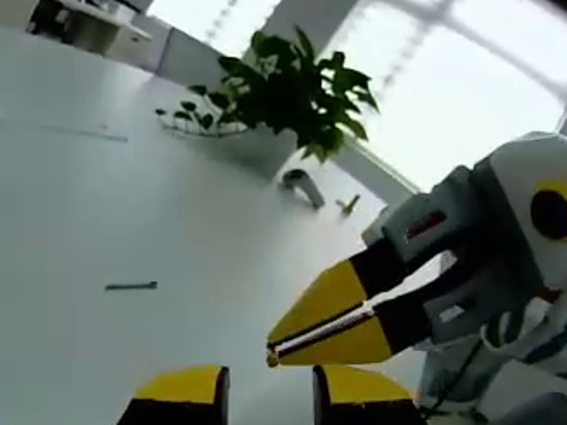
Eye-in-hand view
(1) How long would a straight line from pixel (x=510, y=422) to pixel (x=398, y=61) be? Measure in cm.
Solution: 252cm
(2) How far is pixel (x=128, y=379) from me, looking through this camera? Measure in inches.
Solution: 8in
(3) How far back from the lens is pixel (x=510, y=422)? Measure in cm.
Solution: 24cm
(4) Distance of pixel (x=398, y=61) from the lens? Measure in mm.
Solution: 2343mm
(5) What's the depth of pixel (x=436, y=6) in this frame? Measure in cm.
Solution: 218cm
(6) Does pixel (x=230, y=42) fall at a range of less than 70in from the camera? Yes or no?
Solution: no
